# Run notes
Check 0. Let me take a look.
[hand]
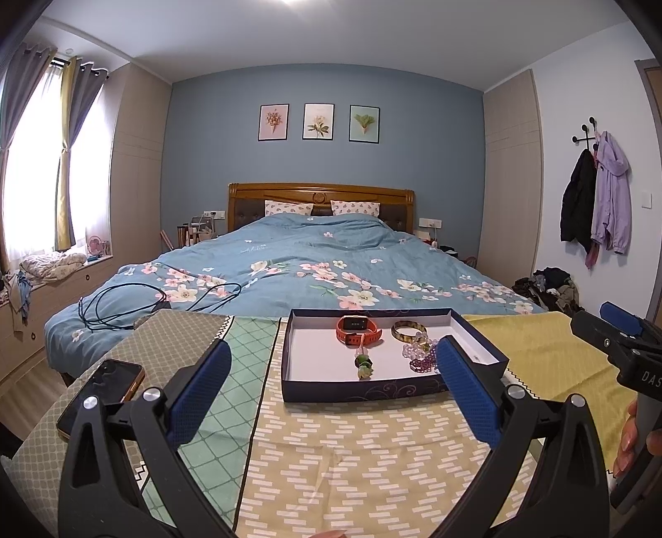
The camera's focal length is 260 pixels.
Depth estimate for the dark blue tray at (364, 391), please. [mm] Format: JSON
{"result_mm": 256}
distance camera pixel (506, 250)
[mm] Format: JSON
{"result_mm": 2039}
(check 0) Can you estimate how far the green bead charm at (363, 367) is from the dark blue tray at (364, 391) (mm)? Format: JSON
{"result_mm": 51}
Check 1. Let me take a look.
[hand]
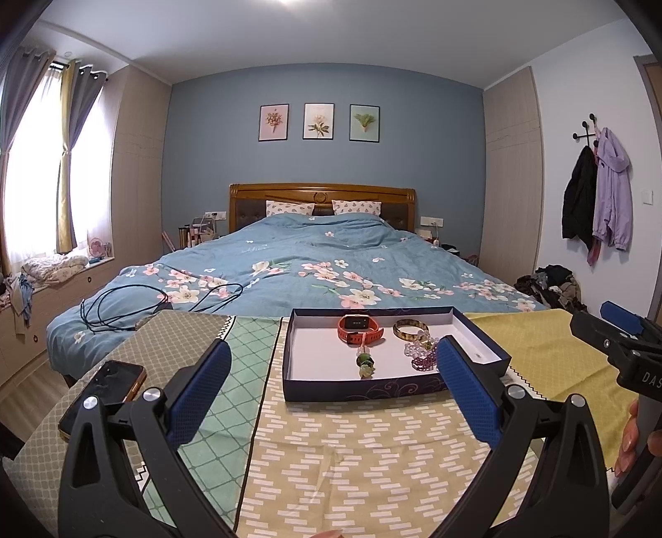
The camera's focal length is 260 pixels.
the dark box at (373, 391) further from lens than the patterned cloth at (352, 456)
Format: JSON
{"result": true}
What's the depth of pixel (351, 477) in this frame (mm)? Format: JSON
{"result_mm": 161}
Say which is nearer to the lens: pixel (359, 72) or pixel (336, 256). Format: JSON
{"result": "pixel (336, 256)"}
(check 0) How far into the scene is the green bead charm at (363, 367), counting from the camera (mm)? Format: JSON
{"result_mm": 306}
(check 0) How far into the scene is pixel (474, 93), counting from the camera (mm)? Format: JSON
{"result_mm": 2082}
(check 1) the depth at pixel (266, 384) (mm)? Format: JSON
{"result_mm": 279}
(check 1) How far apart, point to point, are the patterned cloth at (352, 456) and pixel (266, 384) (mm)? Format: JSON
{"result_mm": 138}
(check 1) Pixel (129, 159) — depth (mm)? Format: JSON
{"result_mm": 1720}
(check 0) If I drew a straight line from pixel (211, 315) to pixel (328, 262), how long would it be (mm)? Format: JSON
{"result_mm": 671}
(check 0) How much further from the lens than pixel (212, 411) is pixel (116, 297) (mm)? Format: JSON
{"result_mm": 403}
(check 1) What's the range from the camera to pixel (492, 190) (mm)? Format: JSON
{"result_mm": 2234}
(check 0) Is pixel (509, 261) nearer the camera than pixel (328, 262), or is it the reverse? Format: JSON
{"result": "pixel (328, 262)"}
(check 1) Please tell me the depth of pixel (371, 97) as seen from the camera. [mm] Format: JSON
{"result_mm": 2150}
